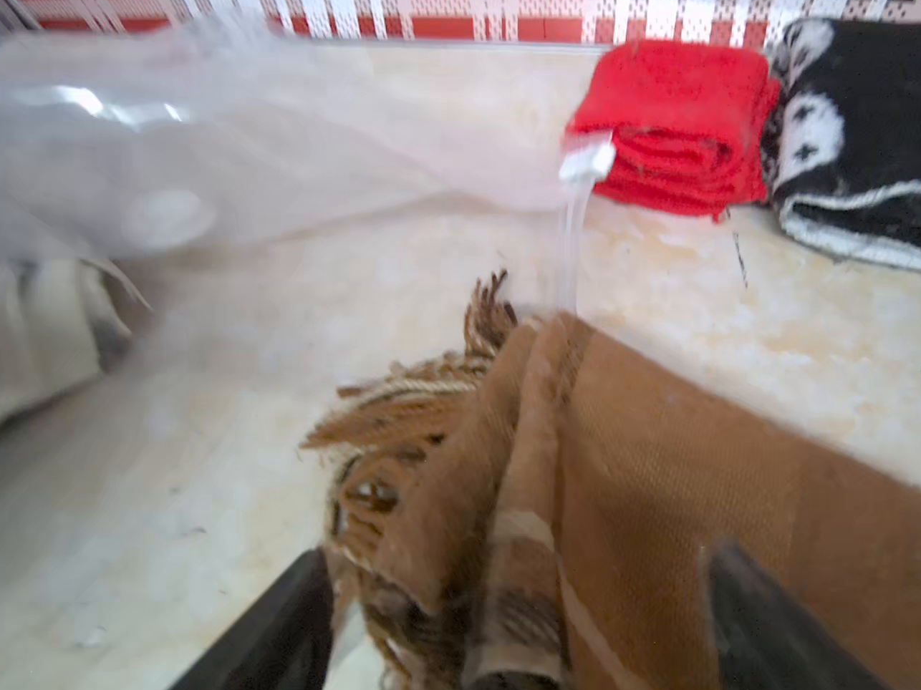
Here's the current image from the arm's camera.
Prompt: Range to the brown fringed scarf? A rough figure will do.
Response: 6 inches.

